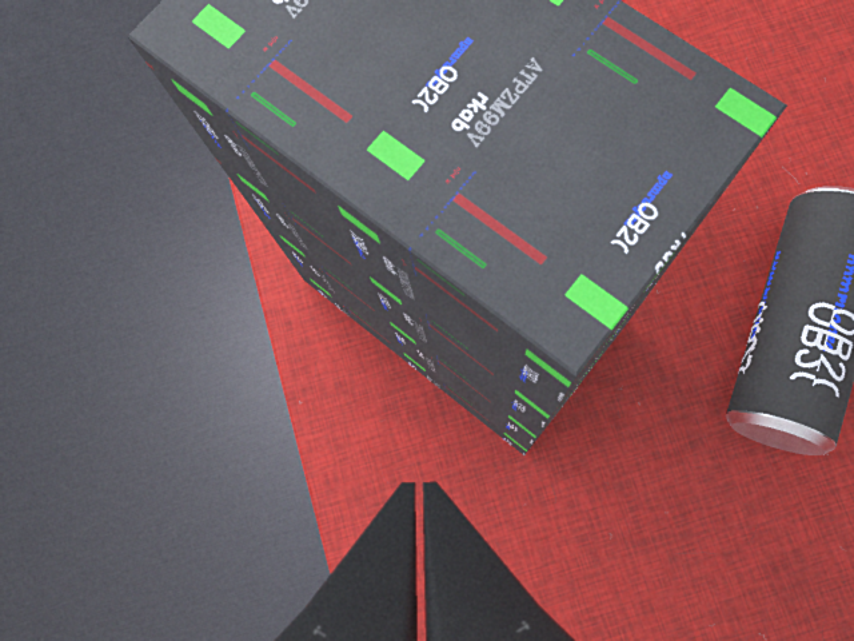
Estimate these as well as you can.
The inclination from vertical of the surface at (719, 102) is 90°.
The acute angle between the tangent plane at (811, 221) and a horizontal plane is 45°.
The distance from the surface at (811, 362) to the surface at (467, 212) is 253 mm.
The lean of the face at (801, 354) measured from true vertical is 73°.
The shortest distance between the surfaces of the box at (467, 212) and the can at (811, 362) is 60 mm.
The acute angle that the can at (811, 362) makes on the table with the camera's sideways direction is 69°.
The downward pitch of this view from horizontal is 75°.
